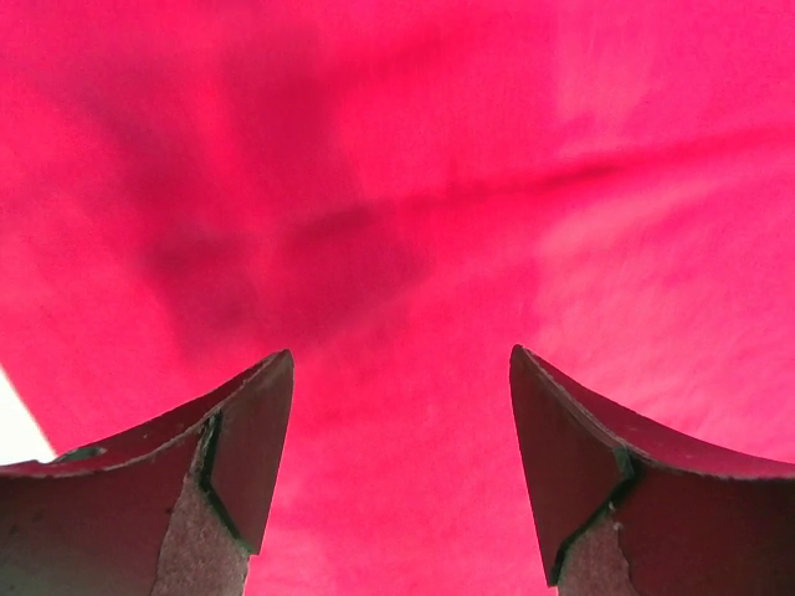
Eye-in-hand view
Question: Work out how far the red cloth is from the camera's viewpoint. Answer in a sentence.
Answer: That's 16 cm.

